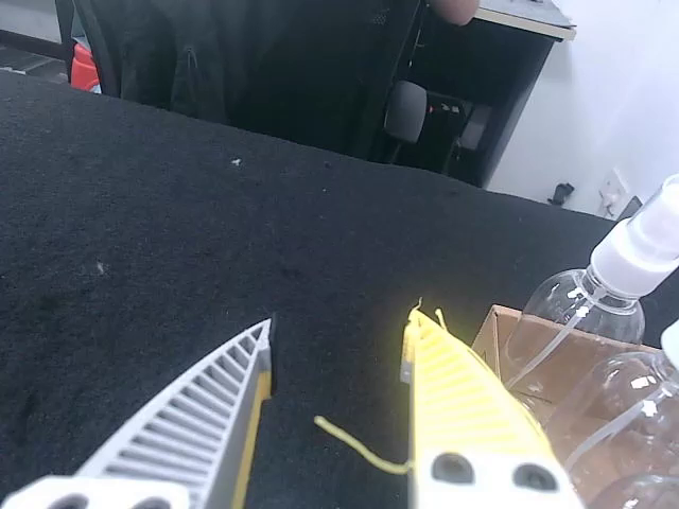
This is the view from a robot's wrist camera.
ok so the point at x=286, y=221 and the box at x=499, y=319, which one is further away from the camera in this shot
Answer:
The point at x=286, y=221
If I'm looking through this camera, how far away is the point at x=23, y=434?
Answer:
24.6 cm
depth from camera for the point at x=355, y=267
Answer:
40.3 cm
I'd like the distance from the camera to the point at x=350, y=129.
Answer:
72.9 cm
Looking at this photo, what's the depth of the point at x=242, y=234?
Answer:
41.0 cm
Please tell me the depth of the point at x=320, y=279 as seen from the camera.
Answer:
38.4 cm
